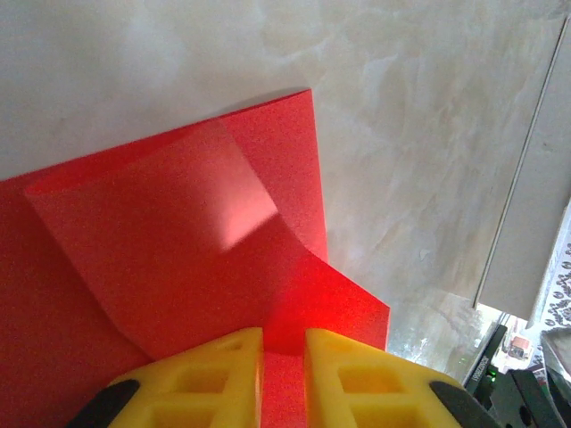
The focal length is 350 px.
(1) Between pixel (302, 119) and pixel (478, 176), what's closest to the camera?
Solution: pixel (302, 119)
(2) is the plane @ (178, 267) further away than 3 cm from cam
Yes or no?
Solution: Yes.
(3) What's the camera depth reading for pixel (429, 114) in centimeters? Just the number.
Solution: 14.4
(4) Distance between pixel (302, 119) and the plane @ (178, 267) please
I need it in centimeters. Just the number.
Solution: 4.6
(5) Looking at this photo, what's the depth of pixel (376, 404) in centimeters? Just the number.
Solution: 5.9
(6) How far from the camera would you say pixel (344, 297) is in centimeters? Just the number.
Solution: 11.5
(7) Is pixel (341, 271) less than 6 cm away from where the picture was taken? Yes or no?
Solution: No.
